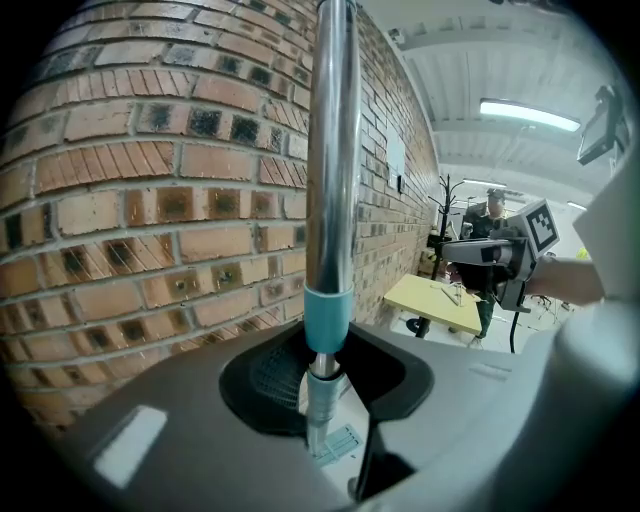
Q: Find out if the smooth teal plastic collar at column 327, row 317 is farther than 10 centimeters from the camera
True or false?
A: false
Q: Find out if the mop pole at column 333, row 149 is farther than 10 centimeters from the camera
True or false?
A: false
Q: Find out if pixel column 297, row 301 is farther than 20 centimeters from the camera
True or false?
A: true
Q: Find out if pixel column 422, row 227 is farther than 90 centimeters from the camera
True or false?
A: true
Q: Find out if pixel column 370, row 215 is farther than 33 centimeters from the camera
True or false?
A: true
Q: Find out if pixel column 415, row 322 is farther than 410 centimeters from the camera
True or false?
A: false
